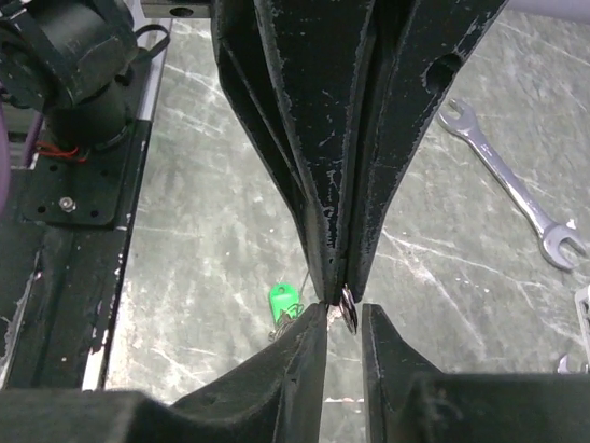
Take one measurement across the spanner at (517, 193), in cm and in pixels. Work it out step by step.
True size ≈ 17.9 cm
Edges: (452, 117), (560, 244)
Apparent size = √((560 − 452)² + (244 − 117)²) = 167 px
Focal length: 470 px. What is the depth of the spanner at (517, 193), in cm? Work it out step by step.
Depth = focal length × true size ÷ apparent size = 470 × 17.9 ÷ 167 = 50.4 cm
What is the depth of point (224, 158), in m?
0.44
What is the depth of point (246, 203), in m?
0.43
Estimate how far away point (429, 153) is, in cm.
49.8
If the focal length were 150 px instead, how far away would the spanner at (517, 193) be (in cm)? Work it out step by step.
Depth = focal length × true size ÷ apparent size = 150 × 17.9 ÷ 167 = 16.1 cm
